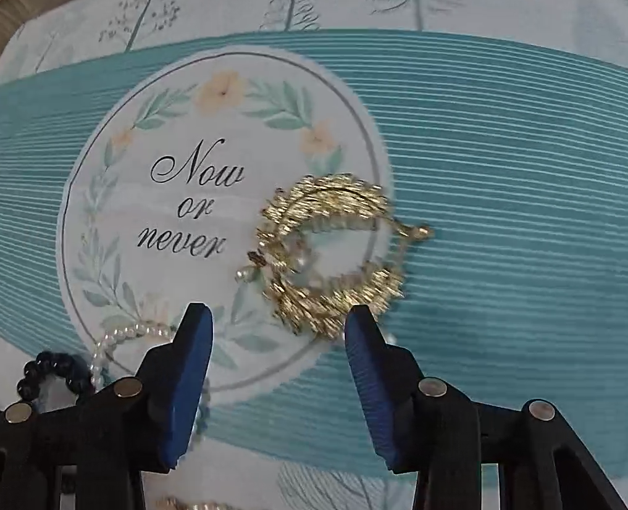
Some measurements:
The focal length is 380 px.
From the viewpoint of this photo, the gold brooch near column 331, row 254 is 6 inches away.
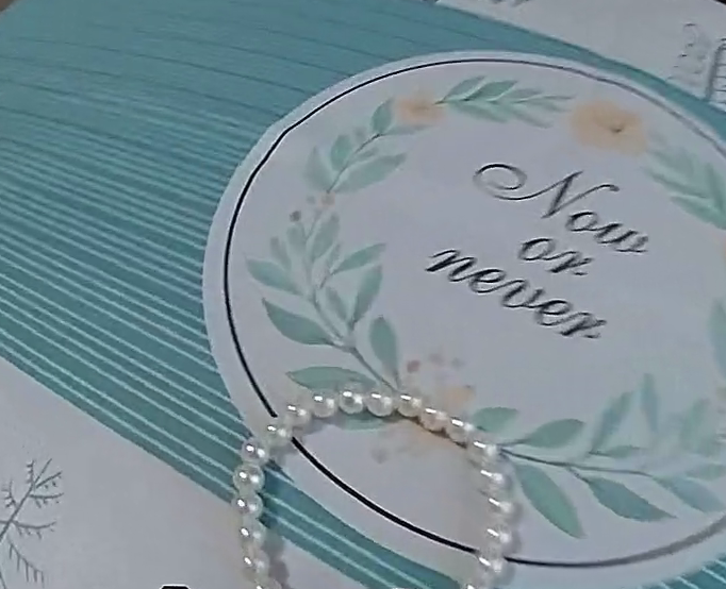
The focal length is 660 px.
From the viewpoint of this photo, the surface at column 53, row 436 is 7 inches away.
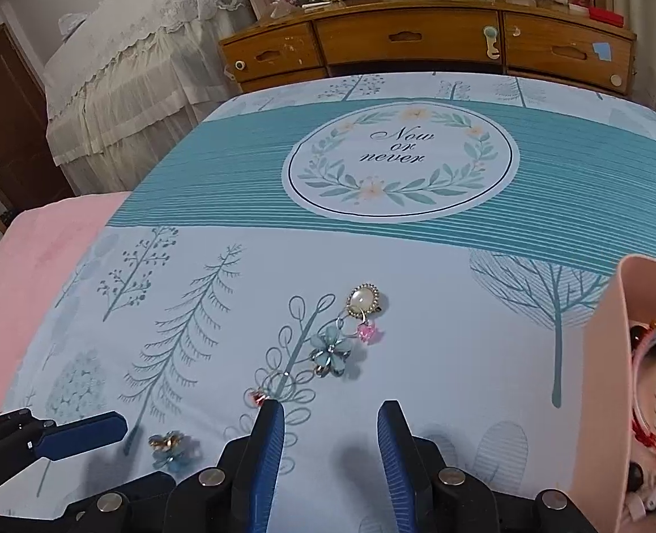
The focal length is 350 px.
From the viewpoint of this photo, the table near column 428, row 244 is 8 inches away.
